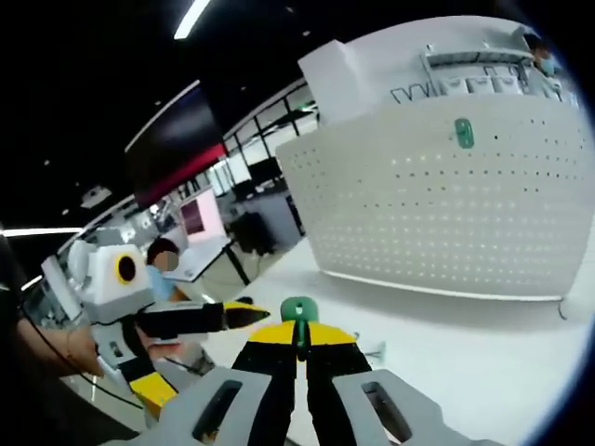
Which is more close to camera, the green hook @ (298, 311) or the spot at (426, 308)? Answer: the green hook @ (298, 311)
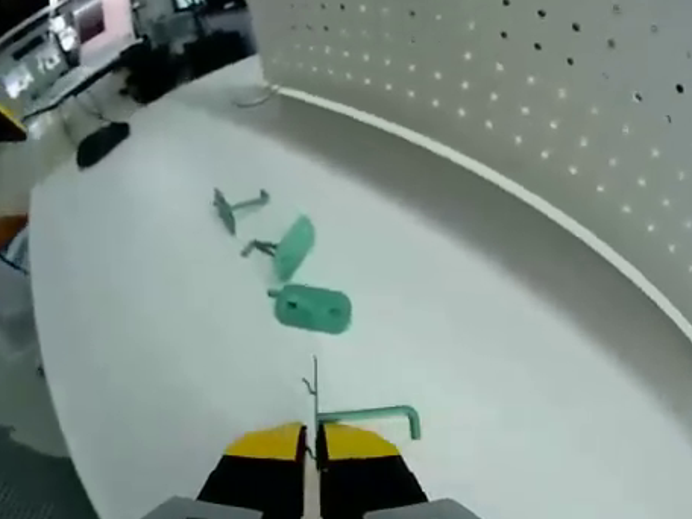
Which is more close to camera, the white perforated pegboard panel @ (548, 79) or the spot at (126, 119)? Answer: the white perforated pegboard panel @ (548, 79)
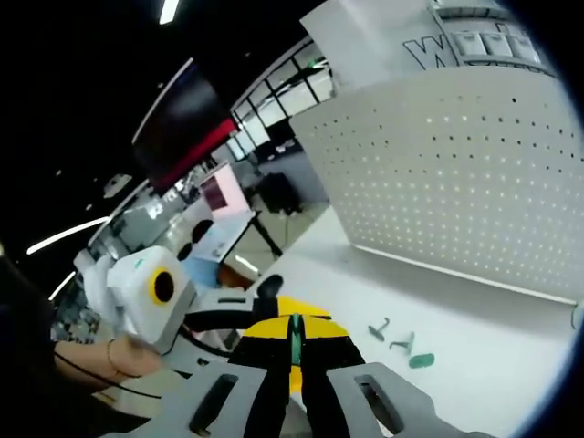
Which is more close to camera, the spot at (438, 193) or the spot at (160, 229)? Answer: the spot at (438, 193)
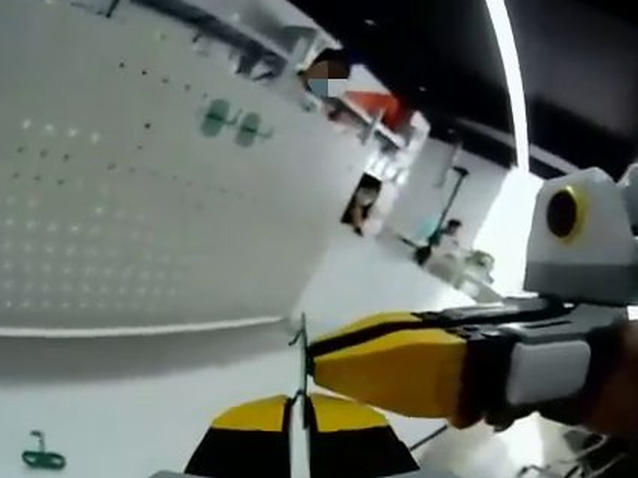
Which is more close to camera, the spot at (175, 392) or the spot at (224, 49)? Answer: the spot at (175, 392)
